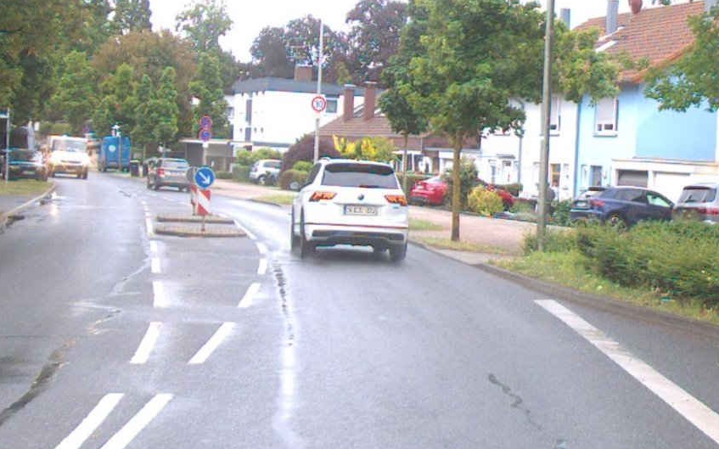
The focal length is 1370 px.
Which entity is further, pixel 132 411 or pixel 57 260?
pixel 57 260

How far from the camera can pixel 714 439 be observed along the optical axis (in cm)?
793

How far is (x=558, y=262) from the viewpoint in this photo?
64.8 feet

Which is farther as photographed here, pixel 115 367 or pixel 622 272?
pixel 622 272

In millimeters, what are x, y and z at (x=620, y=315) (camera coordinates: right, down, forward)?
(2812, 934, 14609)

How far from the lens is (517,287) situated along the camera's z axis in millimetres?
17993

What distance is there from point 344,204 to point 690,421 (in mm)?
14316

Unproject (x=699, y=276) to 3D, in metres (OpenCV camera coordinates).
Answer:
(3.54, 0.52, 14.08)

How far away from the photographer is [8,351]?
11.7 meters

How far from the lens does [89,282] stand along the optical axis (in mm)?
18198

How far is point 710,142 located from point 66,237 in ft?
91.6

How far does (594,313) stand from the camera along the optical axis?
14890mm

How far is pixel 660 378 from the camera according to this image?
33.9 feet

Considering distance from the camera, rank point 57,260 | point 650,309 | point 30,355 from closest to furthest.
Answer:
point 30,355 → point 650,309 → point 57,260

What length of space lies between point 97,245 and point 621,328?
14.6 meters

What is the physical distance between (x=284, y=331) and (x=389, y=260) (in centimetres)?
985

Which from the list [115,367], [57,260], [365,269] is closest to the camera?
[115,367]

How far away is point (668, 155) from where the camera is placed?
48.5m

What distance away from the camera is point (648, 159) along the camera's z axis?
149ft

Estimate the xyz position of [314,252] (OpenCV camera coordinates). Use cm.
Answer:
(-72, 43, 2261)

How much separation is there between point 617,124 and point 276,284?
33.6m

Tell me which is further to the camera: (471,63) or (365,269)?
(471,63)

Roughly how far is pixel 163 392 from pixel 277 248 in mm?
16322
